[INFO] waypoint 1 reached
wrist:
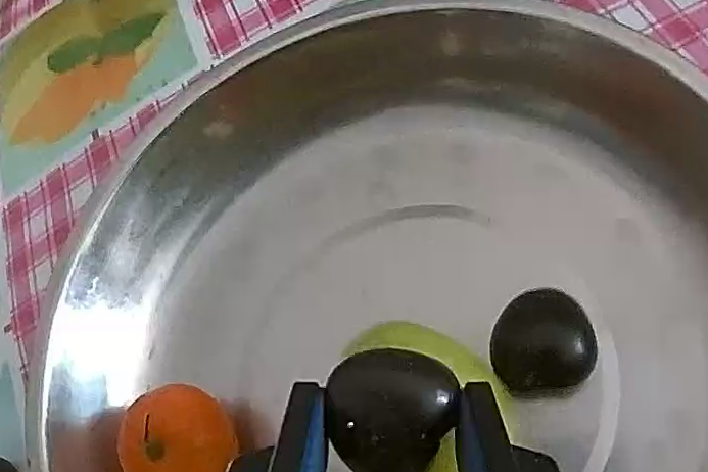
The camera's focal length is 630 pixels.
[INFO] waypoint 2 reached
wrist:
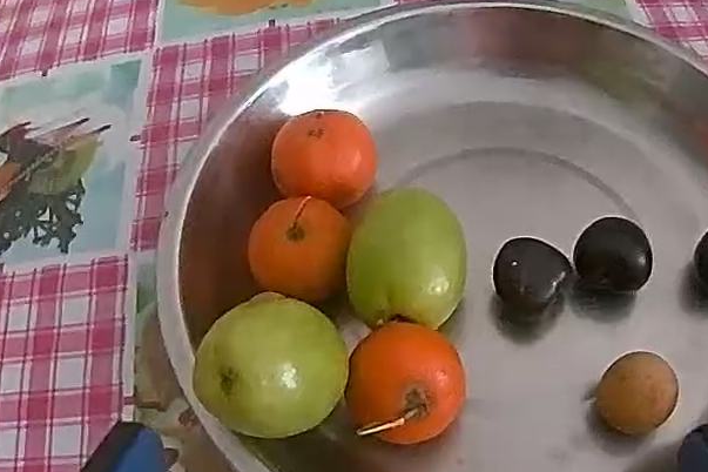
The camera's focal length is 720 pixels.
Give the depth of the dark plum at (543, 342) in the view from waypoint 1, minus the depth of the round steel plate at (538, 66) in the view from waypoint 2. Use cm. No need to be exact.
-15 centimeters.
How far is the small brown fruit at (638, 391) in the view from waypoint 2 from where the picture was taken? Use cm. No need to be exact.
21 centimeters.
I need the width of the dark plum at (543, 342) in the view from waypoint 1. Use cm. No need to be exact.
3 centimeters.
